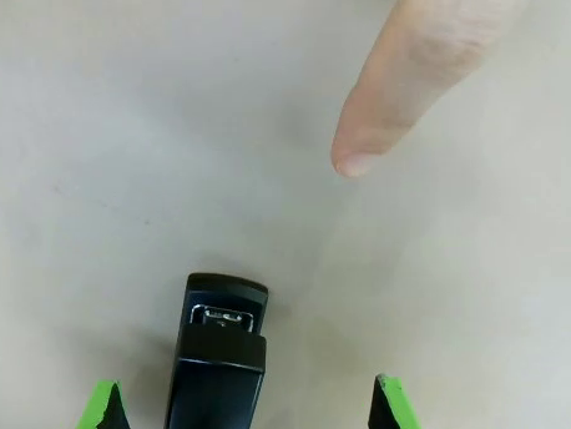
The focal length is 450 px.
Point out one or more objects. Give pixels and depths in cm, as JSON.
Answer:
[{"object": "stapler", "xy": [211, 418], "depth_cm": 13.2}]

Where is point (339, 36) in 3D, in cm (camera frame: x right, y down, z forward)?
(2.2, -7.0, 17.0)

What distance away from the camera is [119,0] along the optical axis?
0.517ft

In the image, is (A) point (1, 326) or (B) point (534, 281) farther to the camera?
(B) point (534, 281)

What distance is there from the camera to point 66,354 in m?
0.175

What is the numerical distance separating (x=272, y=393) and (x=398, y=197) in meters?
0.100

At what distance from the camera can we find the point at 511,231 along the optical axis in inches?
7.52

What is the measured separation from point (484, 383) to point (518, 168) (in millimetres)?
105

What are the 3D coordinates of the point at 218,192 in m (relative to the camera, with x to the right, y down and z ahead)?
(-0.026, -0.009, 0.173)

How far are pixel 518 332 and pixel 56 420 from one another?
0.229 meters

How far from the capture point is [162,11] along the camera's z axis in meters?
0.161

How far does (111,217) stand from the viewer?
0.557ft

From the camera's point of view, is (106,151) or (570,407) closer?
(106,151)

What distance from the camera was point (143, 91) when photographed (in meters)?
0.164

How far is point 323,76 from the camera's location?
0.563 feet

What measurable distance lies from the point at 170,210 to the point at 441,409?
160 millimetres

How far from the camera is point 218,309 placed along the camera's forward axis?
17.0 centimetres

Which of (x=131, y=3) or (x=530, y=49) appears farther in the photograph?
(x=530, y=49)
